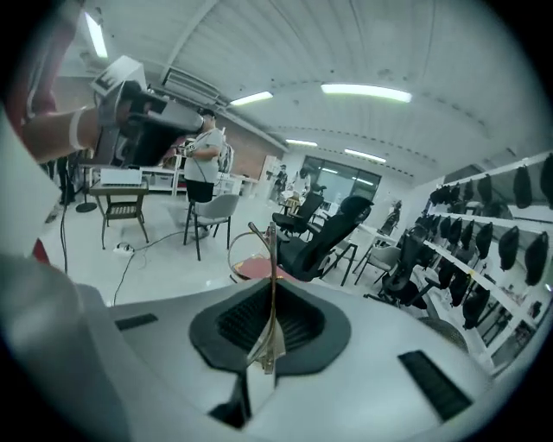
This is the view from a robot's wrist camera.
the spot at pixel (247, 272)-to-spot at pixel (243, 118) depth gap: 3.29 m
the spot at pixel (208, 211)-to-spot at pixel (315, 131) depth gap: 2.36 m
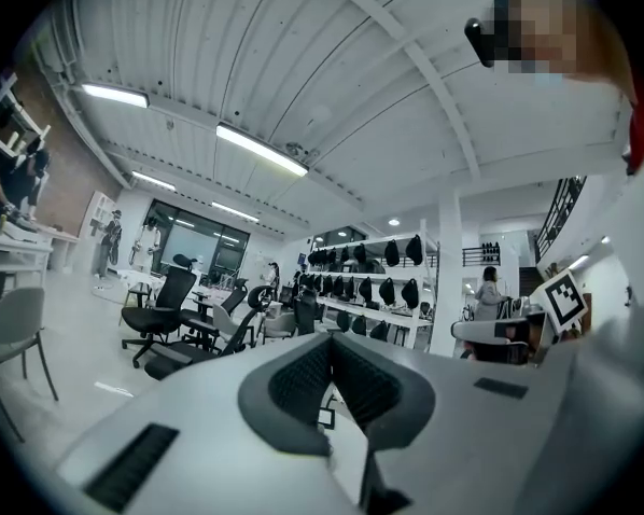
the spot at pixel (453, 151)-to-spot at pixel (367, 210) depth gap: 1.47 m
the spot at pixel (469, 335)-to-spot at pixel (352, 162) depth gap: 1.87 m
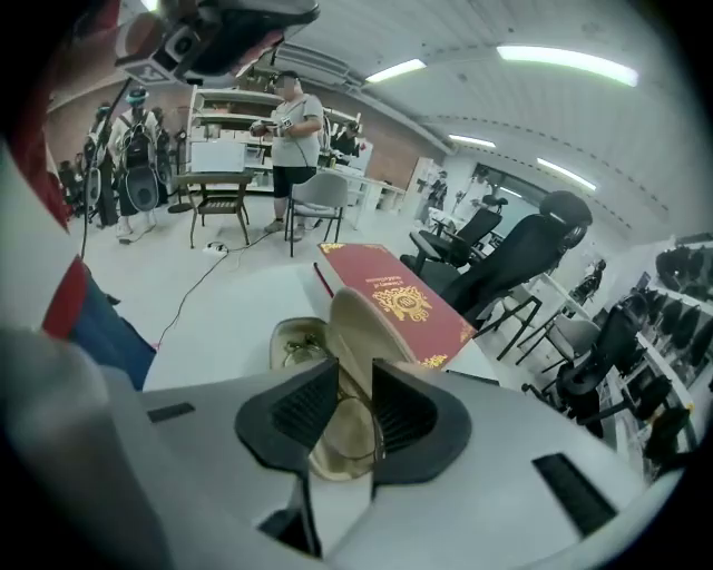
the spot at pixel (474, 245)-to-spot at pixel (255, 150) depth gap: 0.93 m
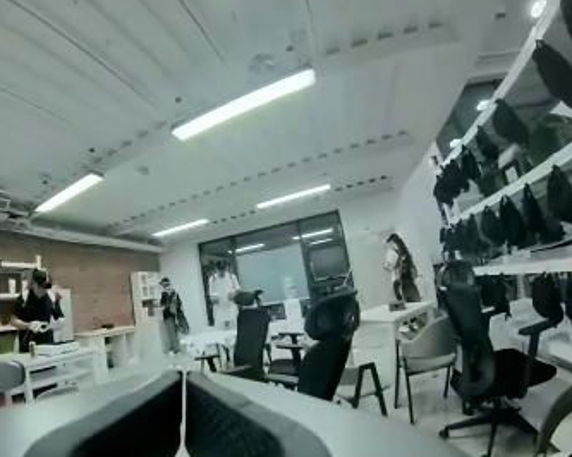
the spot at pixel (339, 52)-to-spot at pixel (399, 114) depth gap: 1.18 m
